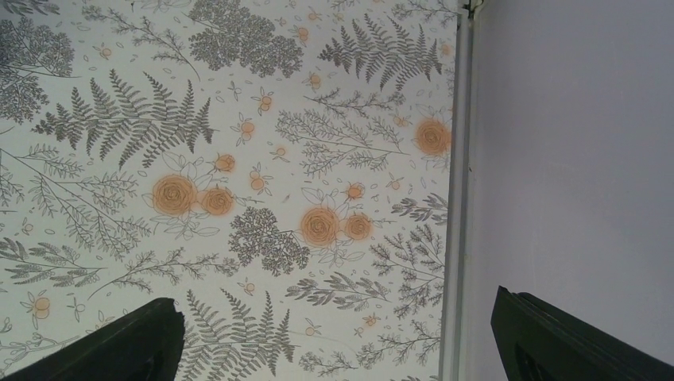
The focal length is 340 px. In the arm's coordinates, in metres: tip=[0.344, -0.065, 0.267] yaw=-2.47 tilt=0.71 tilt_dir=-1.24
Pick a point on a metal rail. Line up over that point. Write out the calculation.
Metal rail: at (455, 198)
Where the gripper would land: (277, 281)
Error right in the picture ≈ 0.205 m
Error up in the picture ≈ 0.094 m
Picture right, in the arm's axes = (cos(yaw), sin(yaw)) = (cos(-2.47), sin(-2.47)) = (-0.783, -0.622)
Picture up, in the arm's axes = (-sin(yaw), cos(yaw)) = (0.622, -0.783)
Move = error right × picture right + error up × picture up = 0.205 × (-0.783, -0.622) + 0.094 × (0.622, -0.783) = (-0.102, -0.201) m
Goal = tip + move = (0.344, -0.065) + (-0.102, -0.201) = (0.242, -0.266) m
Distance to move = √((-0.102)² + (-0.201)²) = 0.225 m
Lined up to begin with (within 0.02 m)? 0.225 ≥ 0.02, so no
